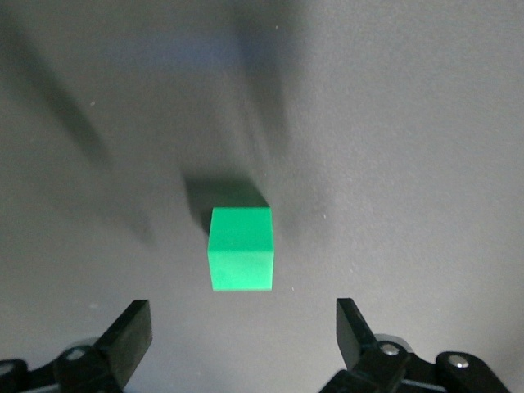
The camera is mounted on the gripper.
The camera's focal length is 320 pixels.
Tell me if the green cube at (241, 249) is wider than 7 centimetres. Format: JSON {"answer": false}
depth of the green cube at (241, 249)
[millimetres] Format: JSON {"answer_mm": 163}
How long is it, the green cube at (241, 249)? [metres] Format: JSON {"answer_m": 0.047}
